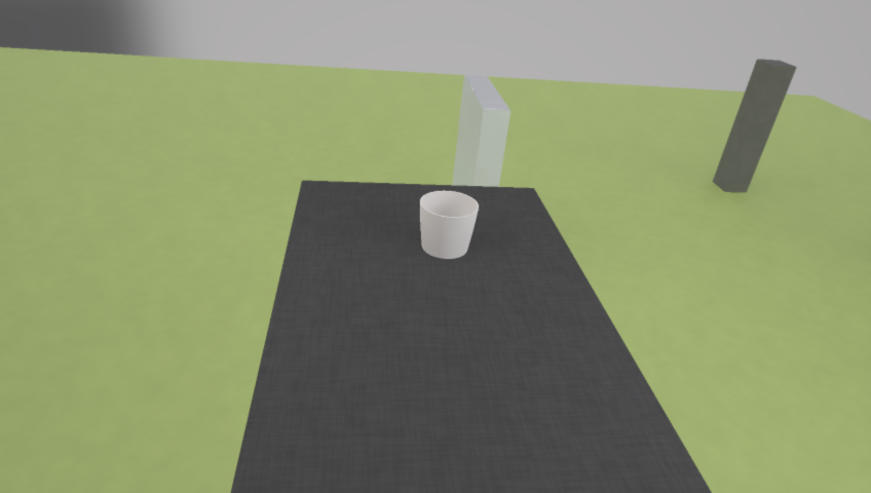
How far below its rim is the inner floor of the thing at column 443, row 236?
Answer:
86 millimeters
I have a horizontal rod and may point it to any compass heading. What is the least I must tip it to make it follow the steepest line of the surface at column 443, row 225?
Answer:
85 degrees
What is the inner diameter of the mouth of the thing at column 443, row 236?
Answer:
105 millimeters
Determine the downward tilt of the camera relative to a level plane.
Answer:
31 degrees
